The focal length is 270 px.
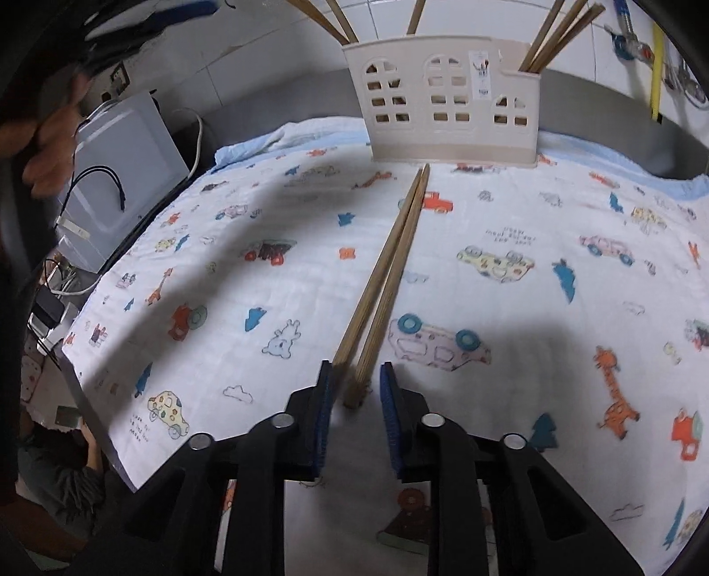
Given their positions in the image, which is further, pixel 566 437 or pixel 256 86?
pixel 256 86

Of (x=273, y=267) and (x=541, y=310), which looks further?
(x=273, y=267)

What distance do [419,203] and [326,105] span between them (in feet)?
0.92

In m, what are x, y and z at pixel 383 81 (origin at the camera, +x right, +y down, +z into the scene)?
(0.029, -0.213, 0.200)

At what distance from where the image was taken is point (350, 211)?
22.3 cm

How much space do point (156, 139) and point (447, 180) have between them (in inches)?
21.01

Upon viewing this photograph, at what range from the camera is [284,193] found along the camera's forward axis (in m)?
0.28

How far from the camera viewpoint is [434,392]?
0.12 meters

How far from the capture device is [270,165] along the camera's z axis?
35.0cm

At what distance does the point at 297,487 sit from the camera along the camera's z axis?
0.10 meters

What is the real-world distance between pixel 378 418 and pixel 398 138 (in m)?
0.27

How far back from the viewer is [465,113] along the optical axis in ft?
0.66

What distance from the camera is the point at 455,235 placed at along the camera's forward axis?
7.00 inches

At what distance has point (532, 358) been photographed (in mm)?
114

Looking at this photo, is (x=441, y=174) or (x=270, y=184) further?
(x=270, y=184)

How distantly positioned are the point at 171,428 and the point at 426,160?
328 millimetres

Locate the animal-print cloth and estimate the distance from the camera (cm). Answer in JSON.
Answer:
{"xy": [509, 213], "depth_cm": 18.0}

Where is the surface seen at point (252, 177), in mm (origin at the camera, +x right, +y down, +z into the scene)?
(-142, -174, 338)
